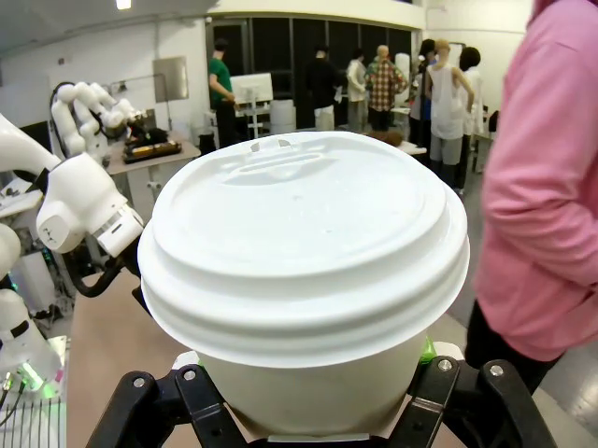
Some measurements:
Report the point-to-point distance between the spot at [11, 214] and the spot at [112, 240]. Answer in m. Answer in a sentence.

The direct distance between the spot at [11, 214] and the spot at [112, 240] works out to 1.94 meters.

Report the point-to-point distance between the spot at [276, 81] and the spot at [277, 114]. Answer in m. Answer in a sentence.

The direct distance between the spot at [276, 81] and the spot at [277, 114] works out to 1.79 meters.

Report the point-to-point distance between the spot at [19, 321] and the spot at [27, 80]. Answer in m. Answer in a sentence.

The direct distance between the spot at [19, 321] and the spot at [27, 80] works out to 6.07 meters.

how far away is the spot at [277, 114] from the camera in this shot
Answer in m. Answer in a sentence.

The z-distance from the camera to the spot at [277, 114] is 4.75 meters.

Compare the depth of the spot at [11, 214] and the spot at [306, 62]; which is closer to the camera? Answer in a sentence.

In the comparison between the spot at [11, 214] and the spot at [306, 62], the closer to the camera is the spot at [11, 214].

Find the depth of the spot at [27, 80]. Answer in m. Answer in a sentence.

The estimated depth of the spot at [27, 80] from the camera is 4.09 meters.

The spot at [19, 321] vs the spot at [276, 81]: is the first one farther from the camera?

no

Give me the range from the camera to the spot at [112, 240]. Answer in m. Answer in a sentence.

In camera coordinates, the spot at [112, 240] has a depth of 0.46 meters.

